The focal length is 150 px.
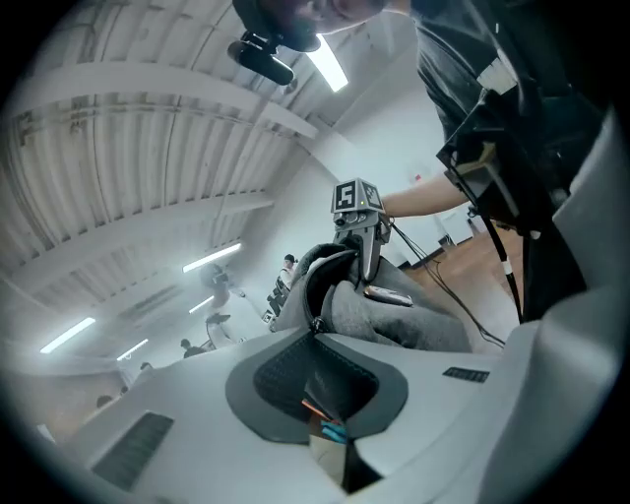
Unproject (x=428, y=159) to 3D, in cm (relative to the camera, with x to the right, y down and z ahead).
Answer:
(171.6, -128.2, 166.4)

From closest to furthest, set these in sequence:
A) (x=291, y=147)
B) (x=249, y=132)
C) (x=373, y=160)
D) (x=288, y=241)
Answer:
(x=249, y=132)
(x=373, y=160)
(x=291, y=147)
(x=288, y=241)

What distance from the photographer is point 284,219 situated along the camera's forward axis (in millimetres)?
3177

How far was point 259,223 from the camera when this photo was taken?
3.554 m

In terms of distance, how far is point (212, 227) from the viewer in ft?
8.824

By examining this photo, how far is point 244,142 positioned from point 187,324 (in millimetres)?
4844

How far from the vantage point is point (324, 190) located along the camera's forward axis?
2.568 m

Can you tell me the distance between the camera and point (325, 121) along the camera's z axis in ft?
6.801

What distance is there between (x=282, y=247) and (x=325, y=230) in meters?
1.215

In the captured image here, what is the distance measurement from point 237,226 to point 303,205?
5.927 ft

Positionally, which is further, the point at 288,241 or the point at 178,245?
the point at 288,241

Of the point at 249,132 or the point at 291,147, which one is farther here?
the point at 291,147

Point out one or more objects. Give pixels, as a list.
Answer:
- zipper track (307, 280)

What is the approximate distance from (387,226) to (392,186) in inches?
81.26

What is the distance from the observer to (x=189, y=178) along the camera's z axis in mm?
1509

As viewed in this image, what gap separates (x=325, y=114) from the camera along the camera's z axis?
2.022 meters

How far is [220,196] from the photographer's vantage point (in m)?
2.186

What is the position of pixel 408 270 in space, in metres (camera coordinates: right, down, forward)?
(1.567, 0.378, 2.164)
